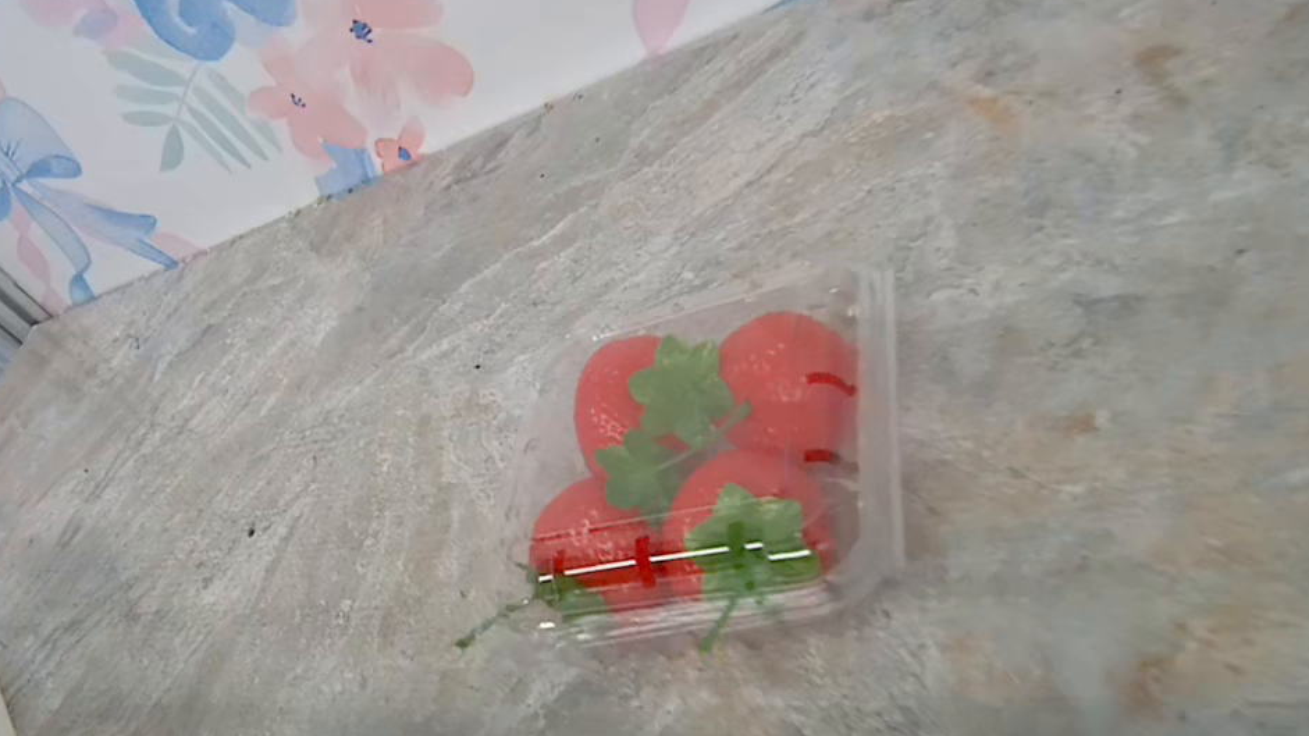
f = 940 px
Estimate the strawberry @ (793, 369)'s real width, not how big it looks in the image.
3.0 cm

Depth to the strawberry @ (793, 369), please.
22.4 cm

